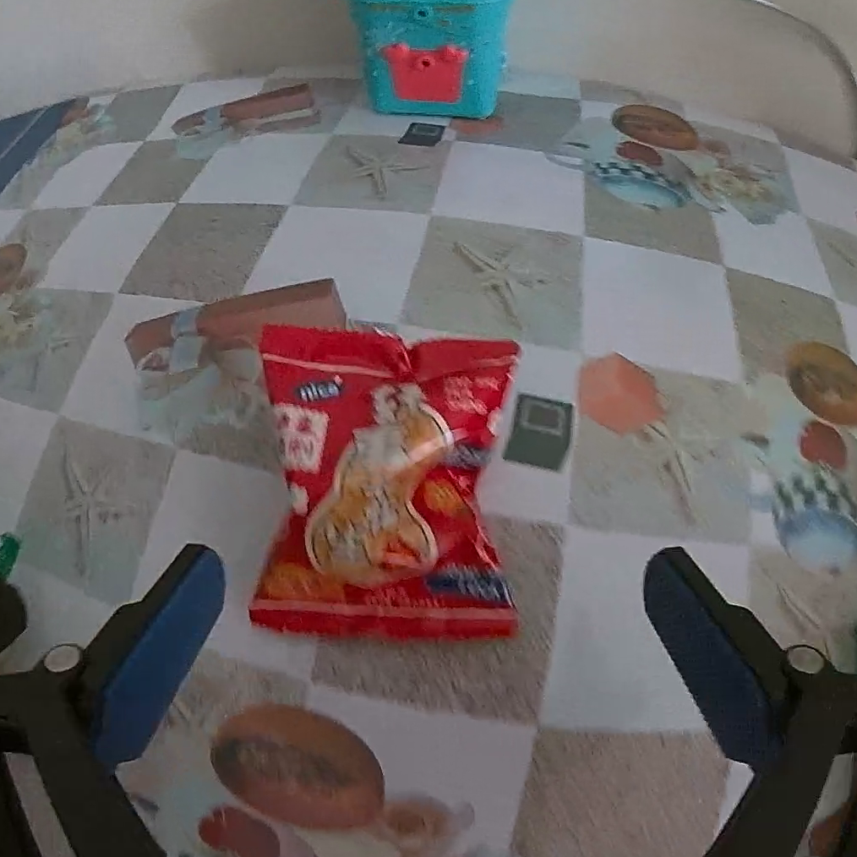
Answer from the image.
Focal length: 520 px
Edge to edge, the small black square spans 20 mm.
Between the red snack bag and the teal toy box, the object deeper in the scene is the teal toy box.
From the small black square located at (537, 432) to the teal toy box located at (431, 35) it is 189 mm.
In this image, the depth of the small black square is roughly 164 mm.
